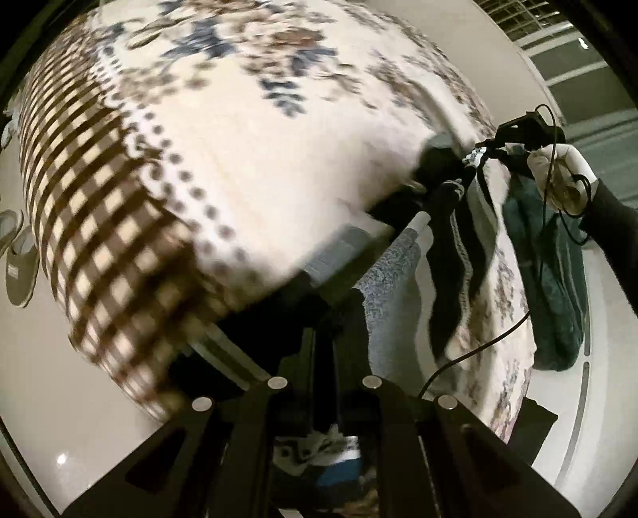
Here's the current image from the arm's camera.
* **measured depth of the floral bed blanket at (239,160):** 190 mm
